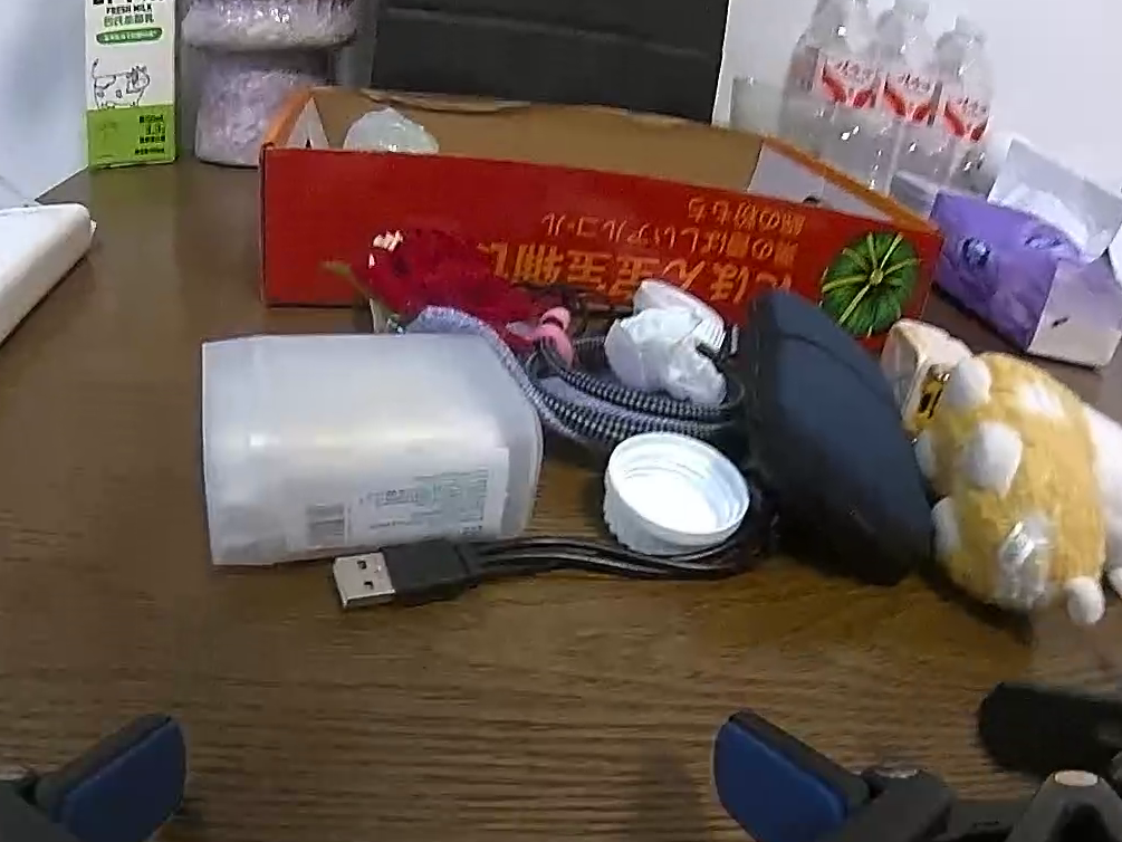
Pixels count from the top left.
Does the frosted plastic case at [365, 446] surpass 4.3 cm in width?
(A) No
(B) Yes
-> B
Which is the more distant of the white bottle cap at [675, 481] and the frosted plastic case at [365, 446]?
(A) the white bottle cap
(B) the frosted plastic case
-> A
